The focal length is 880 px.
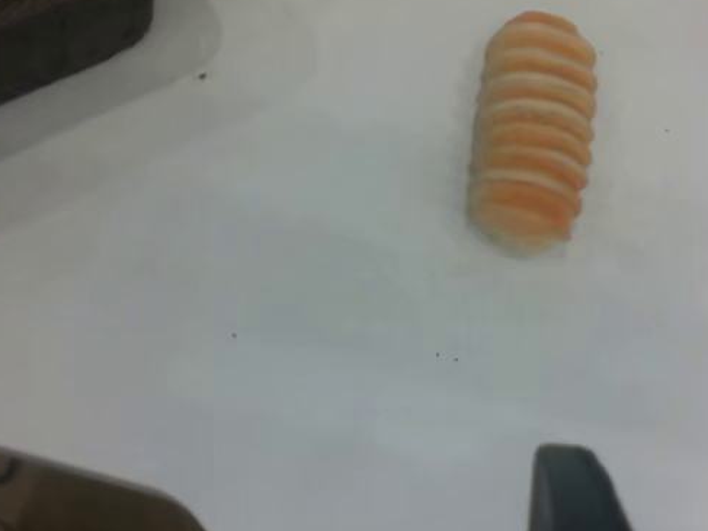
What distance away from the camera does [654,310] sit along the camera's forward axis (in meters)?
0.464

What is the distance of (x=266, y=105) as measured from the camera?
20.54 inches

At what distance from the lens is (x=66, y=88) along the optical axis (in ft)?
1.720

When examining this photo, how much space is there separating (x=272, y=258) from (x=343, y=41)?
0.154 metres

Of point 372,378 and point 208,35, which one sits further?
point 208,35

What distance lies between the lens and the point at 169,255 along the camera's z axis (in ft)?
1.559

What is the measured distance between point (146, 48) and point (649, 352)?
1.108ft

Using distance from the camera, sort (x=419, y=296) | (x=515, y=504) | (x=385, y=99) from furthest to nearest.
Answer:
(x=385, y=99)
(x=419, y=296)
(x=515, y=504)

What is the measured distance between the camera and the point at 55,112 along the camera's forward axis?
51.6cm

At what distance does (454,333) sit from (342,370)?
0.201 ft

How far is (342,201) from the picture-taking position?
19.37 inches

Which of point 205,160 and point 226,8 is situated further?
point 226,8

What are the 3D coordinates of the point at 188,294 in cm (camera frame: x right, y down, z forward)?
(-8.7, 1.5, 46.5)

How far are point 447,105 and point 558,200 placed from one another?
107mm

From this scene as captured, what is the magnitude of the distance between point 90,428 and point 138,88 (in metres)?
0.208

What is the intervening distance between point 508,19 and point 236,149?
0.188m

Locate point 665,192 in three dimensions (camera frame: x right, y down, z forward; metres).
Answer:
(0.173, -0.040, 0.497)

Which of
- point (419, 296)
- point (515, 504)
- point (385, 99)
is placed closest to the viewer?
point (515, 504)

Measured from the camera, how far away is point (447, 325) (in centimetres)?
45.8

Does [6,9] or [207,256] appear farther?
[207,256]

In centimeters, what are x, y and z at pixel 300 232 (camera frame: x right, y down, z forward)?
(-2.9, -1.8, 48.3)

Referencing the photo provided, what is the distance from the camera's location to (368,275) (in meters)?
0.471

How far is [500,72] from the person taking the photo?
0.491 metres
